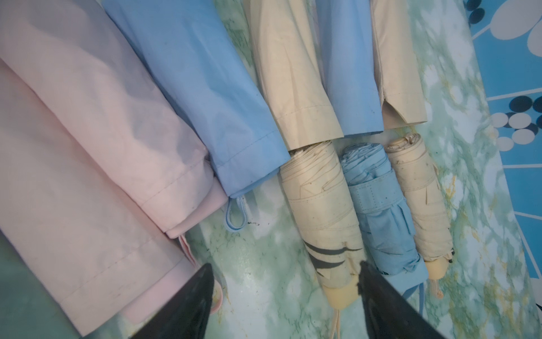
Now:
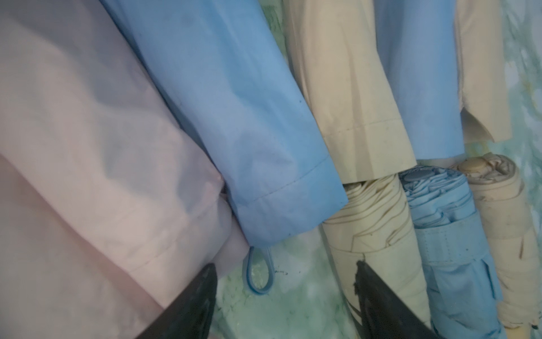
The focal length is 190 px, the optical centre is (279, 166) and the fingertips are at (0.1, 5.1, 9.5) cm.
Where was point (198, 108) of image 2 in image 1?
[188, 100]
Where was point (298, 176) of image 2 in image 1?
[254, 140]
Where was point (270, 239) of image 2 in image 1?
[239, 186]
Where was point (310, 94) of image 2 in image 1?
[266, 90]
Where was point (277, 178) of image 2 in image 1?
[240, 142]
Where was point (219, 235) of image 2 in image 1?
[205, 182]
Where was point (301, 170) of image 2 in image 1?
[256, 137]
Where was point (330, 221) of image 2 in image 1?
[285, 179]
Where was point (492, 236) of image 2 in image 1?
[407, 189]
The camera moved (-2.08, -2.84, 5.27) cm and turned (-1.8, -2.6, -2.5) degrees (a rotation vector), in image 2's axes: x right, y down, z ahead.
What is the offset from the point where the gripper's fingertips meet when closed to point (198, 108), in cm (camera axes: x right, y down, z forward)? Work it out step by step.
Same point in image 1: (188, 100)
Lens distortion: small, but non-square pixels can throw off triangulation
Depth ~ 9.2 cm
Right of the camera ~ -4.0 cm
Down from the camera ~ -2.6 cm
From the fingertips = (right, down, depth) - fingertips = (-4.0, -2.6, 9.2) - (0.1, 5.1, 9.5) = (-4.1, -7.7, -0.3) cm
Is that point where the fingertips would close? no
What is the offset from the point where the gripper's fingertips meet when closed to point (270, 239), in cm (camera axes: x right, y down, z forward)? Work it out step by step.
Same point in image 1: (239, 186)
Lens distortion: small
With the camera's turn undone = (239, 186) rotated by (1.8, 2.6, 2.5) degrees = (247, 178)
Parallax in y = 178 - 239 = -61 px
Pixels from centre = 178 - 166 = 12 px
Depth = (focal length * move down - pixels from centre * move ahead) / parallax = (190 * (-2.84) - 12 * 5.27) / (-61) = (-539.6 - 63.24) / (-61) = -602.84 / (-61) = 9.9 cm
Right of the camera ~ -0.5 cm
Down from the camera ~ 3.5 cm
From the fingertips = (right, down, depth) - fingertips = (-0.5, 3.5, 9.9) - (0.1, 5.1, 9.5) = (-0.6, -1.6, 0.4) cm
Is that point where the fingertips would close? maybe
